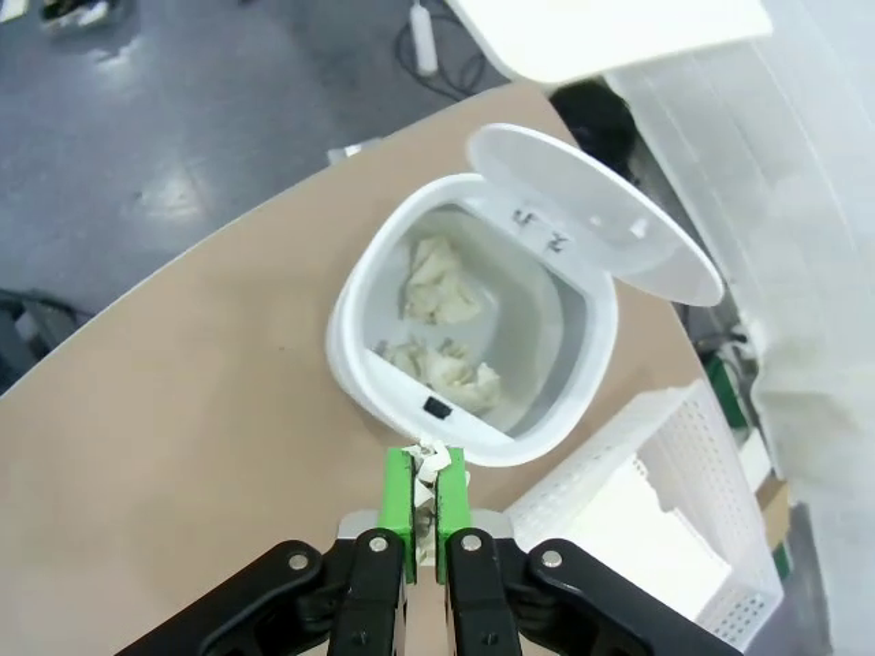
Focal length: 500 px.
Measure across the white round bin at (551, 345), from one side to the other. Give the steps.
True span ≈ 13.3 cm
Edge pixels: (407, 200), (594, 394)
Apparent span = √((594 − 407)² + (394 − 200)²) = 269 px
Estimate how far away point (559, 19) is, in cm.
43.2
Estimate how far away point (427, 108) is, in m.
1.34
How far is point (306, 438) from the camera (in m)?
0.33
